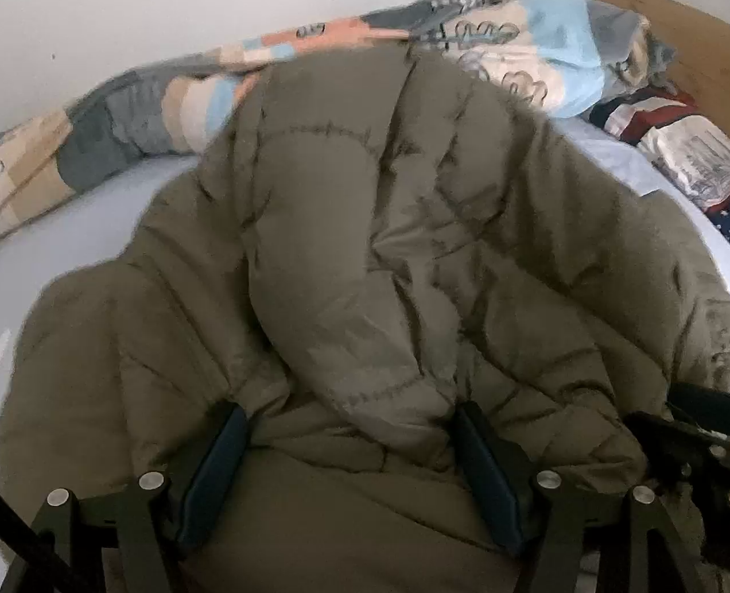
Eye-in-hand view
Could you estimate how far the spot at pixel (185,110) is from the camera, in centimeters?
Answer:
It's about 34.7 centimeters away.
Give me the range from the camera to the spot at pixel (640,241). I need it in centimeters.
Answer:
Depth: 10.6 centimeters.
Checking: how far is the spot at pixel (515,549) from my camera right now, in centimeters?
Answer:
Roughly 5.6 centimeters from the viewpoint.
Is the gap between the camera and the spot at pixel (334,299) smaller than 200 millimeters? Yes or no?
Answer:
yes
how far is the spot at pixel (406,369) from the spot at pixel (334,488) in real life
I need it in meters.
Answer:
My estimate is 0.040 meters.
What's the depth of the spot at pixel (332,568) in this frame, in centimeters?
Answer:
That's 6.9 centimeters.
